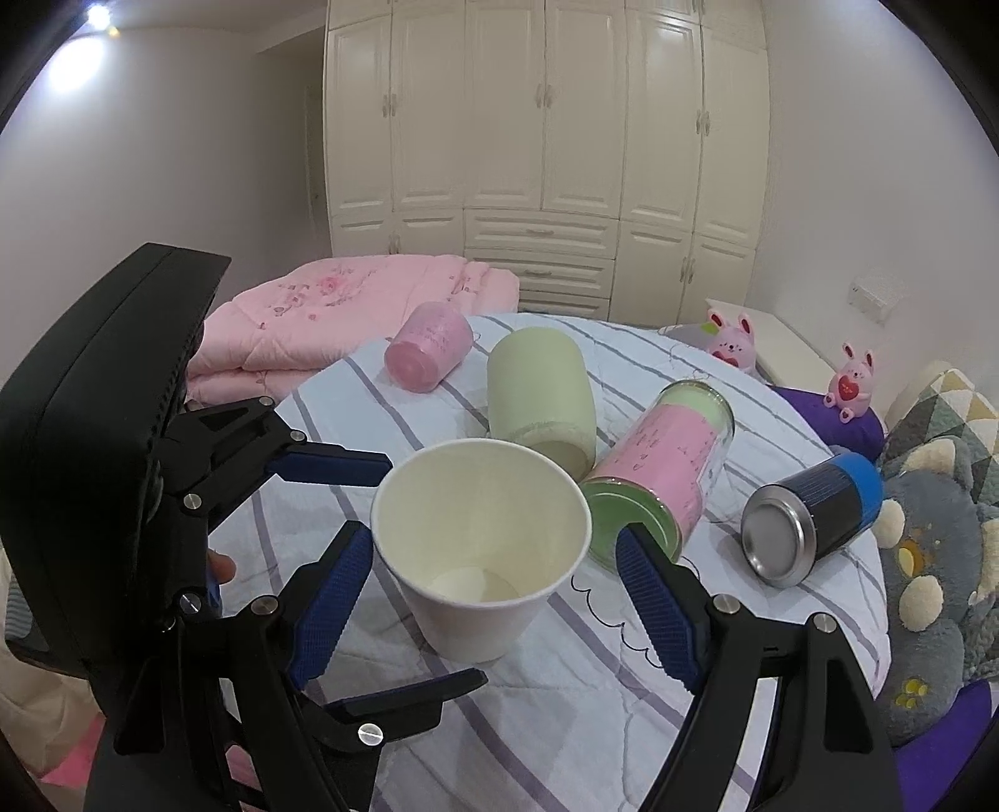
Query: Work out how far the blue-and-black can at pixel (799, 519) is from the small pink cup at pixel (435, 339). A rough figure will do.
Result: 31 centimetres
Query: Report the longest visible dimension of the small pink cup at pixel (435, 339). A rough figure will do.
Result: 9 centimetres
